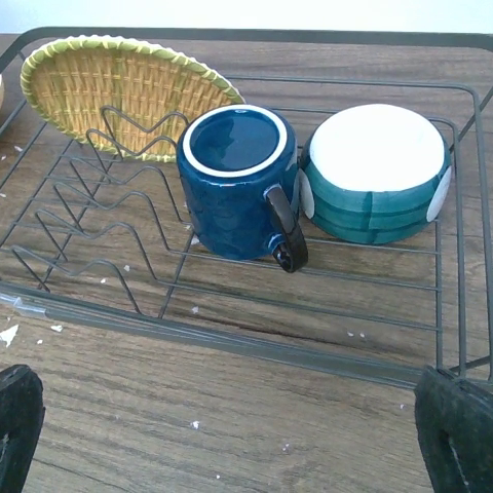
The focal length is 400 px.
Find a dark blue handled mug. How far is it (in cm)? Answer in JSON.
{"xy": [236, 154], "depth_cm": 26.4}
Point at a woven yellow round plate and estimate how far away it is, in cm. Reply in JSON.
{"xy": [74, 76], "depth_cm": 29.4}
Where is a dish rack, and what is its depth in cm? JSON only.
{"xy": [99, 251], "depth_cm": 36.6}
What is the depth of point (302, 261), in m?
0.280
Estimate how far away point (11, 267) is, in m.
0.370
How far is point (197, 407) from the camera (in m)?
0.280
